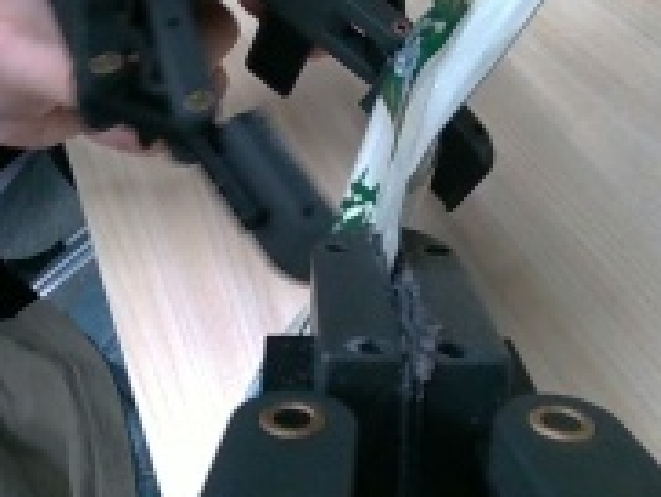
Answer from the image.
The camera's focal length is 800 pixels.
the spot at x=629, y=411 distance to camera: 20 cm
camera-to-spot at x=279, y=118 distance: 32 cm
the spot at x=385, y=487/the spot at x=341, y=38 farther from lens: the spot at x=341, y=38
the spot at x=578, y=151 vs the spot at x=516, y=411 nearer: the spot at x=516, y=411
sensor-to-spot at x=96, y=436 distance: 37 cm
